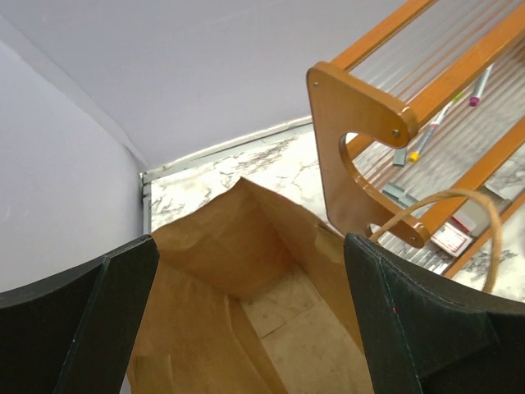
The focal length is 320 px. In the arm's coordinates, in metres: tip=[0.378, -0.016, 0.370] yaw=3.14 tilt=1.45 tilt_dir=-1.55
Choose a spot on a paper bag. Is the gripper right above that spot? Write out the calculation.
Paper bag: at (250, 313)
Going straight down, the gripper lands at: (317, 351)
Offset right in the picture: about -0.095 m
Offset up in the picture: about 0.055 m
Picture right, in the arm's axes = (cos(yaw), sin(yaw)) = (cos(3.14), sin(3.14)) = (-1.000, 0.002)
Picture up, in the arm's axes = (-sin(yaw), cos(yaw)) = (-0.002, -1.000)
Move = offset right * picture right + offset up * picture up = -0.095 * (-1.000, 0.002) + 0.055 * (-0.002, -1.000) = (0.095, -0.055) m
Target = tip + move = (0.378, -0.016) + (0.095, -0.055) = (0.473, -0.071) m
Distance to move = sqrt(0.095^2 + (-0.055)^2) = 0.110 m
Lined up (within 0.02 m)? 0.110 >= 0.02, so no
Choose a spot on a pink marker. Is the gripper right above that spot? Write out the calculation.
Pink marker: at (477, 96)
Going straight down, the gripper lands at: (317, 351)
Offset right in the picture: about 0.235 m
Offset up in the picture: about 0.252 m
Picture right, in the arm's axes = (cos(yaw), sin(yaw)) = (cos(3.14), sin(3.14)) = (-1.000, 0.002)
Picture up, in the arm's axes = (-sin(yaw), cos(yaw)) = (-0.002, -1.000)
Move = offset right * picture right + offset up * picture up = 0.235 * (-1.000, 0.002) + 0.252 * (-0.002, -1.000) = (-0.236, -0.252) m
Target = tip + move = (0.378, -0.016) + (-0.236, -0.252) = (0.142, -0.268) m
Distance to move = sqrt((-0.236)^2 + (-0.252)^2) = 0.345 m
Lined up (within 0.02 m)? 0.345 >= 0.02, so no
